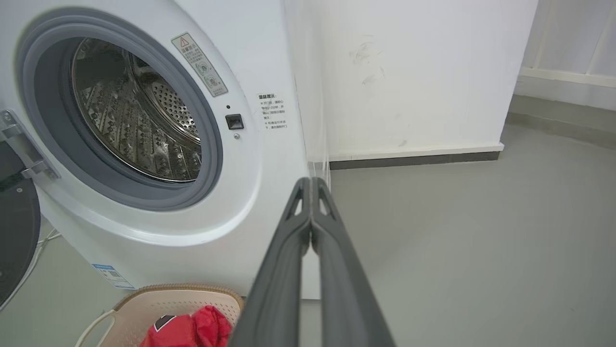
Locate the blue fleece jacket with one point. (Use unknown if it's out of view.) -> unknown
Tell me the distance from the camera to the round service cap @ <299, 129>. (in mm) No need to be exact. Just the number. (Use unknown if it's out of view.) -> unknown
